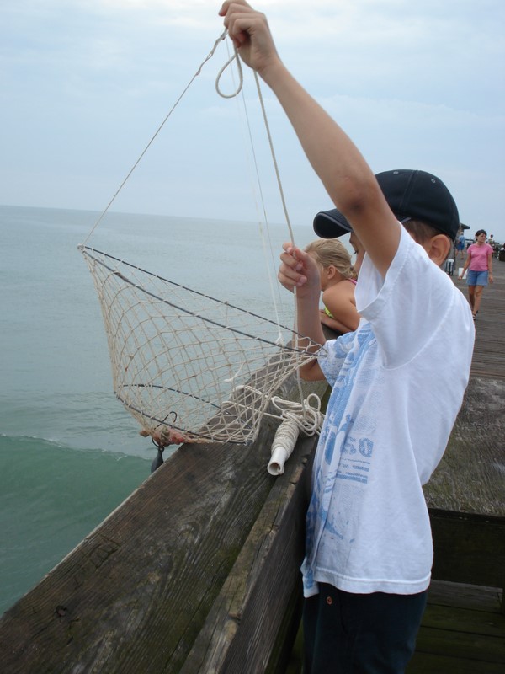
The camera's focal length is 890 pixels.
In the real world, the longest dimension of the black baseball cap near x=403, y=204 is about 0.2 metres.
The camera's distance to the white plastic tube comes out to 1.6 metres.
